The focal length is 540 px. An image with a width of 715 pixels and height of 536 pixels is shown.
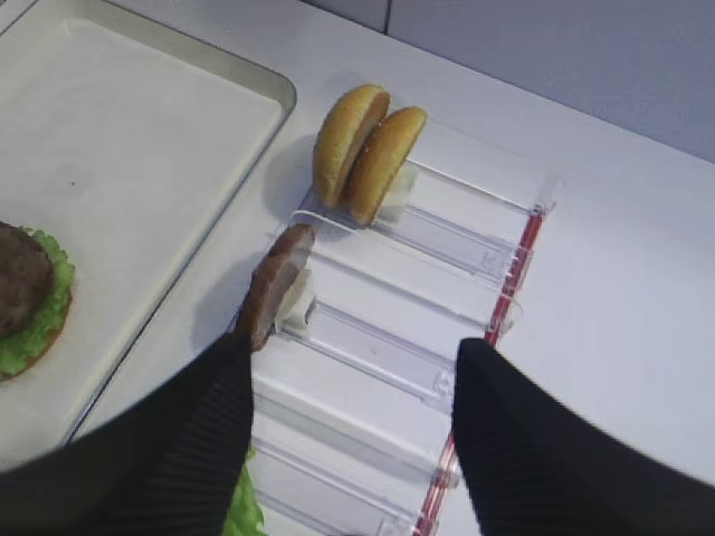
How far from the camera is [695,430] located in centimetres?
39.2

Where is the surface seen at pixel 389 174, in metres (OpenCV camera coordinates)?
(0.019, -0.050, 0.356)

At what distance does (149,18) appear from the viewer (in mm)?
494

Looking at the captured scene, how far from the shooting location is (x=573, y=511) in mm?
61

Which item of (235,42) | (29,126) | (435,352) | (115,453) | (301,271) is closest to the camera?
(115,453)

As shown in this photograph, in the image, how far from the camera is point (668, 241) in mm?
456

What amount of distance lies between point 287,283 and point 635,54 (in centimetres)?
33.2

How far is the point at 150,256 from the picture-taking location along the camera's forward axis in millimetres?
411

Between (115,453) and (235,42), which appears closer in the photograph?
(115,453)

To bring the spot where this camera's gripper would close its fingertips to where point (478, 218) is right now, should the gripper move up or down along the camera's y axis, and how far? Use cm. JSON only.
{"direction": "up", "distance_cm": 5.2}

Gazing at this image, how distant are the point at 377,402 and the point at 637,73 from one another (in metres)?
0.338

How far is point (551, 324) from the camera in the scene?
0.418 metres

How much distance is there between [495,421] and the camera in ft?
0.300

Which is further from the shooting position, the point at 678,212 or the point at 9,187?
the point at 678,212

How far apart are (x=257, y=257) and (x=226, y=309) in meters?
0.047

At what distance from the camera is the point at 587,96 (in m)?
0.490

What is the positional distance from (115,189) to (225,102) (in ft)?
0.390

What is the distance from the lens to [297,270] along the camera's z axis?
350 mm

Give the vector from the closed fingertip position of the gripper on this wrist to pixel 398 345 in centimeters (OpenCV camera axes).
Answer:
(2.8, 4.5, 27.9)

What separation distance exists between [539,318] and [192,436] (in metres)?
0.374

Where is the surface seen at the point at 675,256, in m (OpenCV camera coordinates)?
(0.258, 0.004, 0.450)

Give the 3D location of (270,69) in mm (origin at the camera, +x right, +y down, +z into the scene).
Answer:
(-76, -155, 466)

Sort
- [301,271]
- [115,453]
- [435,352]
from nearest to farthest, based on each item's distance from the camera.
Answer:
[115,453] < [301,271] < [435,352]

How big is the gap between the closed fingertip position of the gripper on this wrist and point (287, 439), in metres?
0.270

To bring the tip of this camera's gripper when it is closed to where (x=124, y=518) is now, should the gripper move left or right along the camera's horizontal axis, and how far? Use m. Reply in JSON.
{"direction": "left", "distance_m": 0.024}

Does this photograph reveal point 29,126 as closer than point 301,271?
No

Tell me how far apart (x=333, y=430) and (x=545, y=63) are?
355mm
